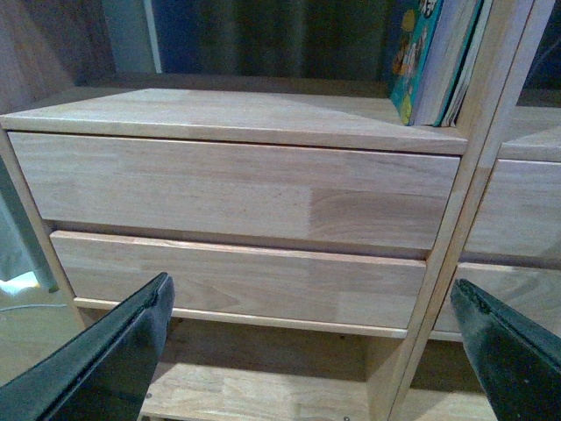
right shift needed to reach the drawer fronts seen at x=236, y=188?

Nope

The drawer fronts seen at x=236, y=188: how far in front of the fingers, along the direction the hand points?

Around 31.9cm forward.

